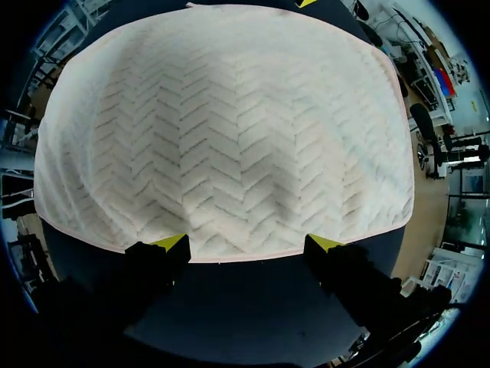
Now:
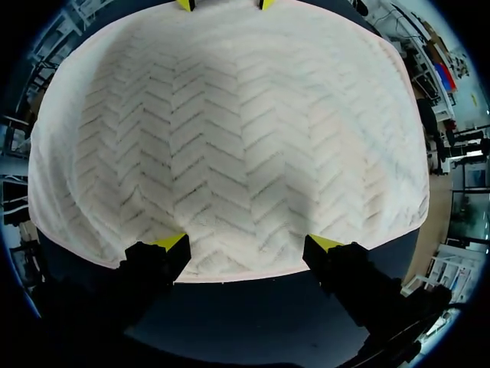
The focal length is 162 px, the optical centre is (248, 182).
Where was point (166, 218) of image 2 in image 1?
[175, 207]
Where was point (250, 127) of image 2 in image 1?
[246, 134]
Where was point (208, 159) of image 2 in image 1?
[211, 159]
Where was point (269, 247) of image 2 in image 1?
[258, 232]
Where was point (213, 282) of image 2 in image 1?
[211, 262]
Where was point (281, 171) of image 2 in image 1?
[269, 171]
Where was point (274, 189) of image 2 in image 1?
[263, 185]
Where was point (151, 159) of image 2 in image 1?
[163, 158]
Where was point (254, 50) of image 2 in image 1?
[252, 65]
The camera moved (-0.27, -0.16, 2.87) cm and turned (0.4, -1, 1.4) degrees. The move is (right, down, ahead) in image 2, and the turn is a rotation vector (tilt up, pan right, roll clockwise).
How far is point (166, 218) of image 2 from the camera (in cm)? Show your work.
Same point in image 1: (175, 207)
Lens distortion: too large to triangulate
Depth ≈ 10.7 cm
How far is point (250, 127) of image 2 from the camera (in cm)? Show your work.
Same point in image 1: (246, 134)
Lens distortion: small
Corrected for the turn = (246, 134) rotated by (-0.4, 1, -1.4) degrees = (248, 135)
Shift in y = 135 - 127 = 8 px, too small to triangulate
Depth ≈ 11.5 cm
